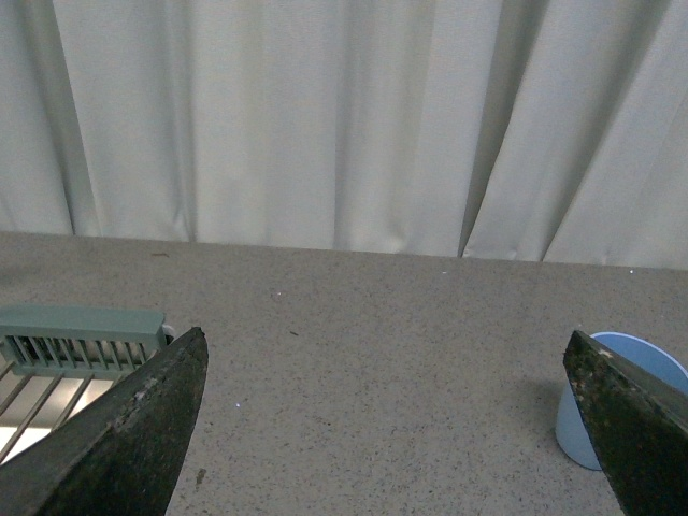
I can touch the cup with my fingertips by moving 0.24 meters right, 0.18 meters down and 0.19 meters forward.
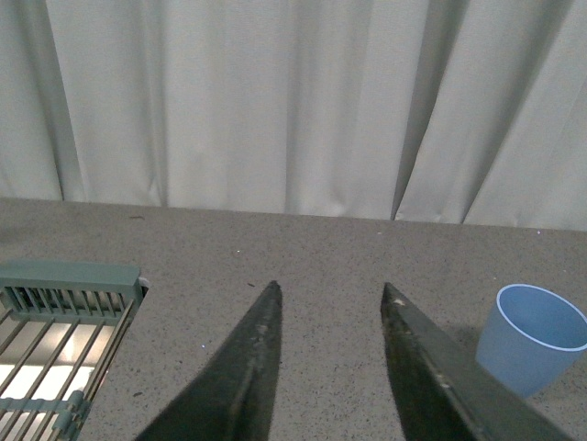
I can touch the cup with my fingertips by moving 0.24 meters right, 0.20 meters down and 0.19 meters forward.
